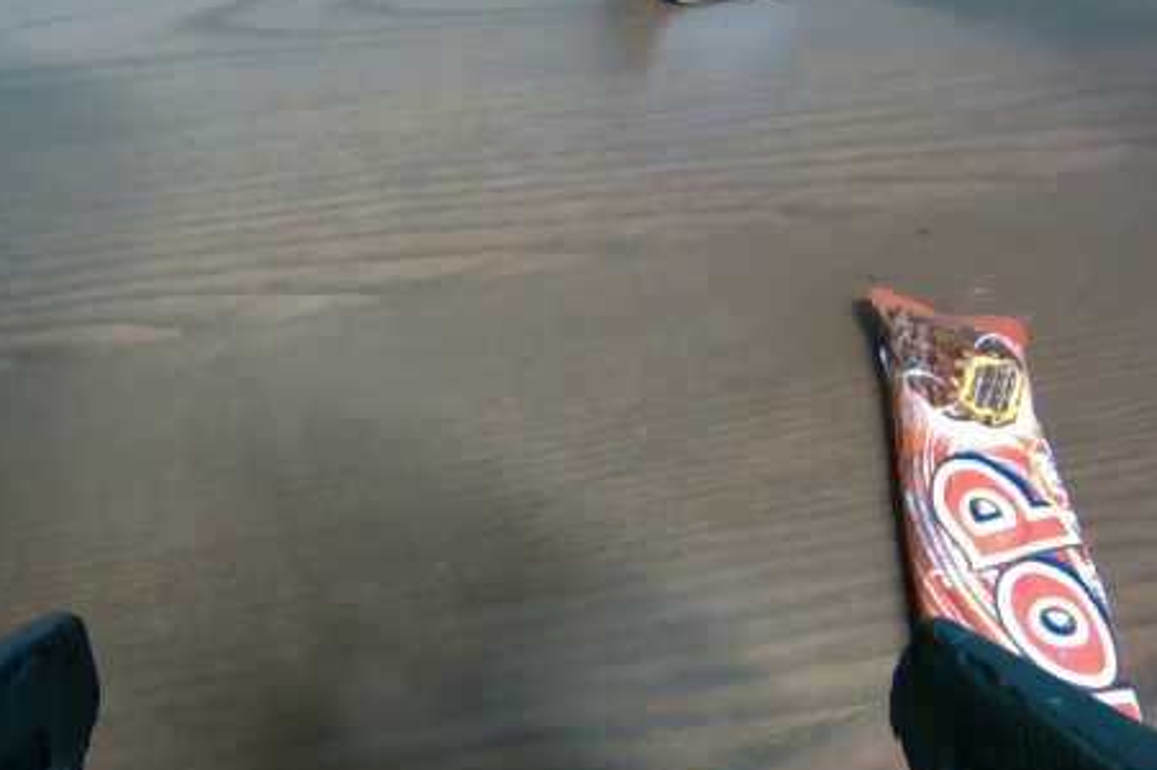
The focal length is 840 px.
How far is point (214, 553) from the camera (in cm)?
24.1
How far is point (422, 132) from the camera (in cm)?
38.3
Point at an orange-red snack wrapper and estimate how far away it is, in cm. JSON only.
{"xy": [1004, 568], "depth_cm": 21.6}
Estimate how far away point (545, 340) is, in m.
0.295
